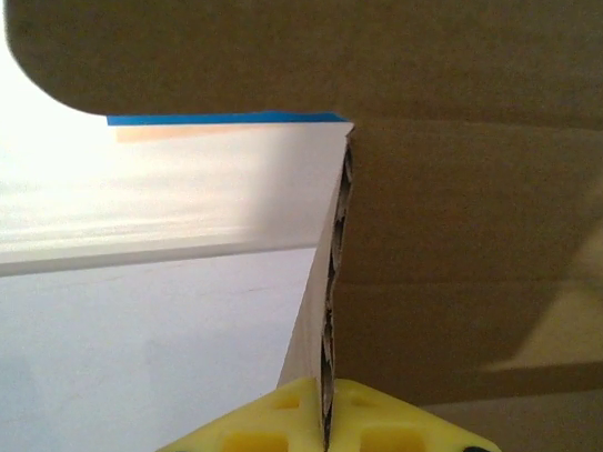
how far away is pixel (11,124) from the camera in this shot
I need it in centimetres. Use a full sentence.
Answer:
From the viewpoint of this photo, pixel (11,124) is 39.6 centimetres away.
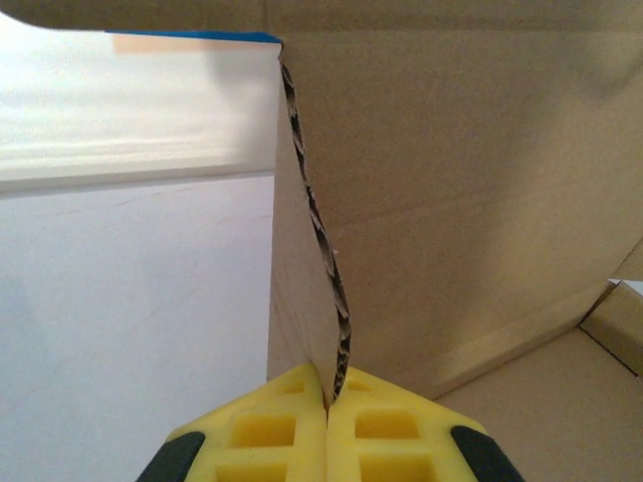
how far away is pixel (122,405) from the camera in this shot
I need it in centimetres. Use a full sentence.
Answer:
From the viewpoint of this photo, pixel (122,405) is 22.1 centimetres away.
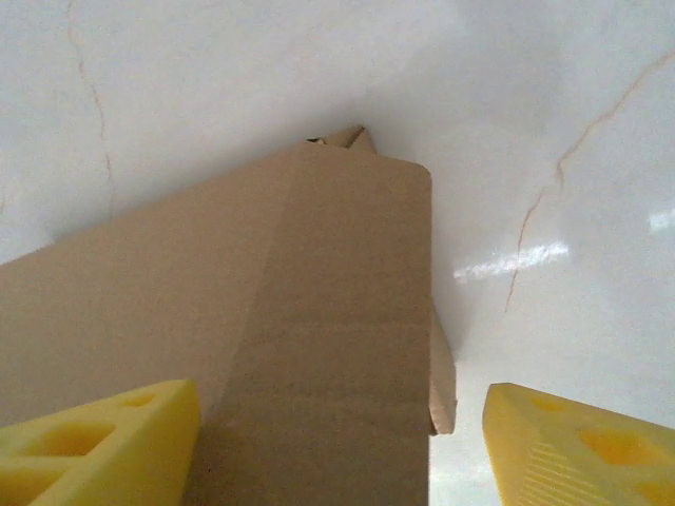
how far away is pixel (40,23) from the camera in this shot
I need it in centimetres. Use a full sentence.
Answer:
From the viewpoint of this photo, pixel (40,23) is 23.1 centimetres away.
